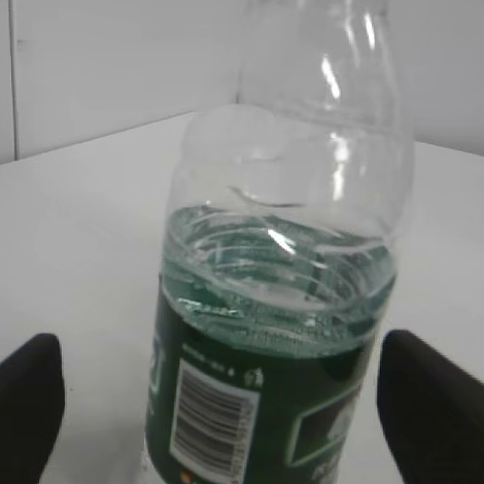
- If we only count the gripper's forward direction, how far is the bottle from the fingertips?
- 325 mm
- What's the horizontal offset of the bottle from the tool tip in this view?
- right 66 mm
